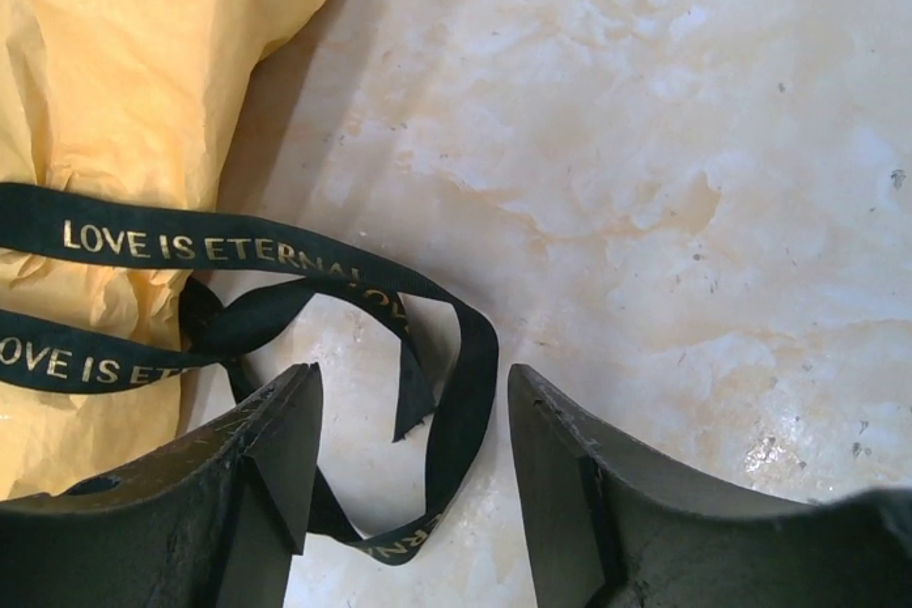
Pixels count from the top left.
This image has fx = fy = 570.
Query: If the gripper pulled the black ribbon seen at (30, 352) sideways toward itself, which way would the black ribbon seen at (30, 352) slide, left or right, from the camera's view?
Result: right
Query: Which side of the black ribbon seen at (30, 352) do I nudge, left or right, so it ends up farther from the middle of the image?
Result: right
